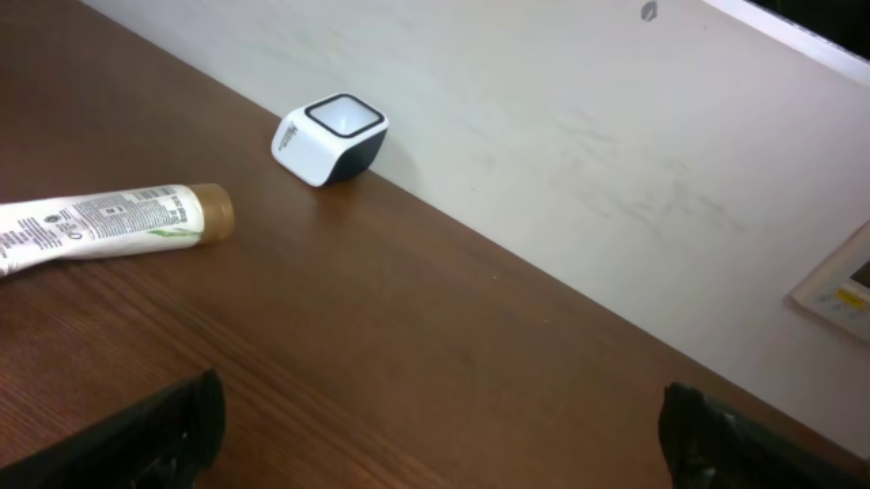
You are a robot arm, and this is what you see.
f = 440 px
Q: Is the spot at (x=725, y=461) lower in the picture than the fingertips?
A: Yes.
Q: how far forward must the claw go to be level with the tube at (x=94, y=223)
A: ~18.2 cm.
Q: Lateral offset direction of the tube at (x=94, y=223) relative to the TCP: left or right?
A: Left.
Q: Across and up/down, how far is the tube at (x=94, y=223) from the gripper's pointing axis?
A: 21.3 cm to the left; 3.2 cm down.
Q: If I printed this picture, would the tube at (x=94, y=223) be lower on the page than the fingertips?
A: No.
